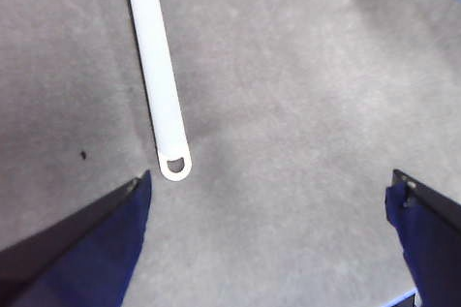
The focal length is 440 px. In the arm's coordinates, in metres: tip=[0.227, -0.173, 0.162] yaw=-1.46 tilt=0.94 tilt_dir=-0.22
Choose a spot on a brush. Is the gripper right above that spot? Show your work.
Brush: pixel (152, 58)
Where the gripper would land: (166, 263)
Gap right in the picture: about -0.027 m
Gap up in the picture: about 0.123 m
Picture right, in the arm's axes = (cos(yaw), sin(yaw)) = (cos(-1.46), sin(-1.46)) = (0.111, -0.994)
Picture up, in the arm's axes = (-sin(yaw), cos(yaw)) = (0.994, 0.111)
Move = gap right * picture right + gap up * picture up = -0.027 * (0.111, -0.994) + 0.123 * (0.994, 0.111) = (0.119, 0.040) m
Target = tip + move = (0.227, -0.173) + (0.119, 0.040) = (0.346, -0.133) m
Distance to move = sqrt(0.119^2 + 0.040^2) = 0.126 m
Lined up (within 0.02 m)? 0.126 >= 0.02, so no
